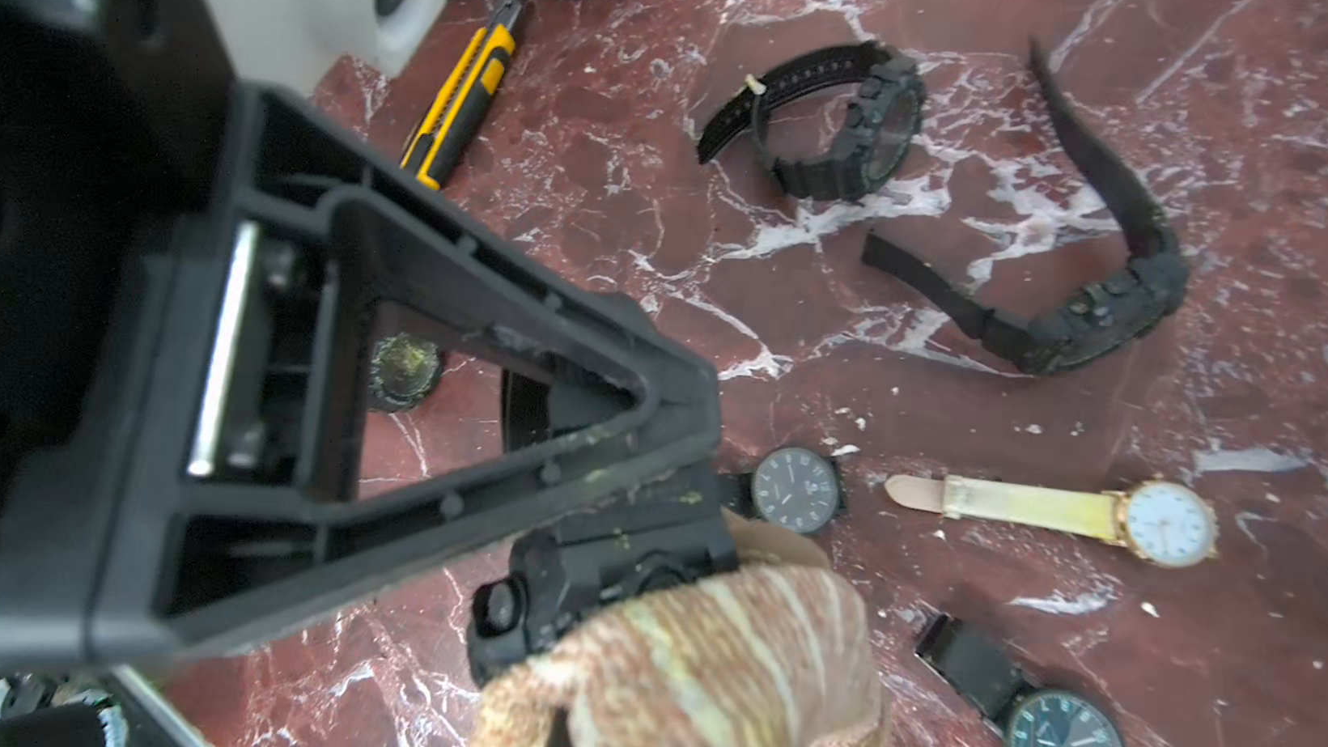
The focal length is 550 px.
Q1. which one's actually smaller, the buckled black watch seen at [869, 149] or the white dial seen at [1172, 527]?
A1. The white dial.

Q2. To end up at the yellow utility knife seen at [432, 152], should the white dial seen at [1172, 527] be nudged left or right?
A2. Left.

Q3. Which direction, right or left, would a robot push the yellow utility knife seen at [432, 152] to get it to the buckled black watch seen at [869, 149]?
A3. Right.

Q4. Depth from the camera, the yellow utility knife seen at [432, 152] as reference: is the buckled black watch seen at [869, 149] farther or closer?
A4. Closer.

